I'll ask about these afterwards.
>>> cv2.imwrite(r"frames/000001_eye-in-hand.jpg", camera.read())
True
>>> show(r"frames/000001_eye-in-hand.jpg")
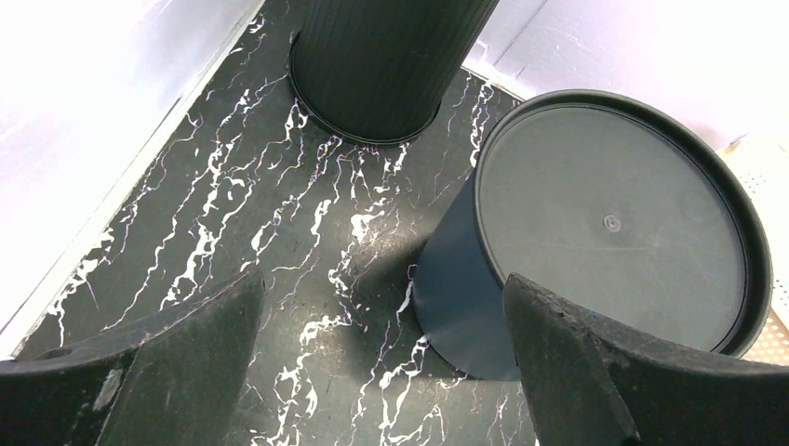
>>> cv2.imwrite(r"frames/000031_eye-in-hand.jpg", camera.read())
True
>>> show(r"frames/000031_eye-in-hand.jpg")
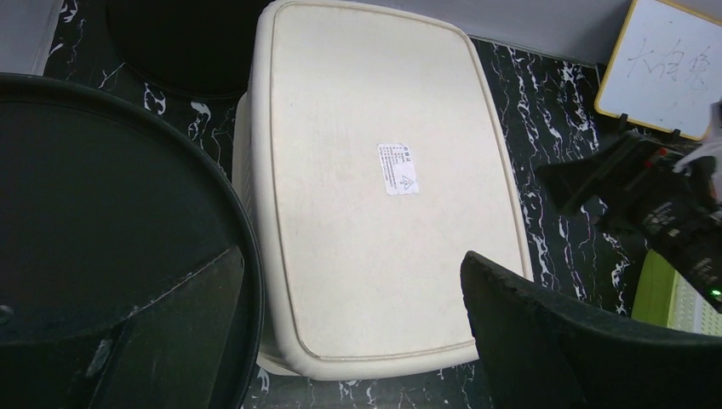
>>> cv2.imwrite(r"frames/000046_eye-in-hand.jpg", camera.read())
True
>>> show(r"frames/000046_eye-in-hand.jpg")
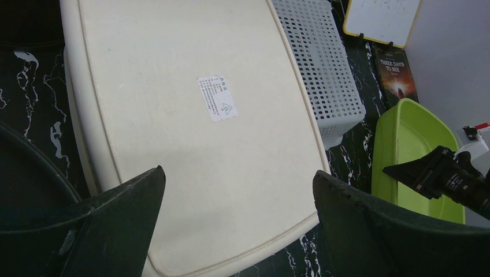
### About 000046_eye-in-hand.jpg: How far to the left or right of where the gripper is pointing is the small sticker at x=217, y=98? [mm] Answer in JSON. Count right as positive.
{"right_mm": -22}

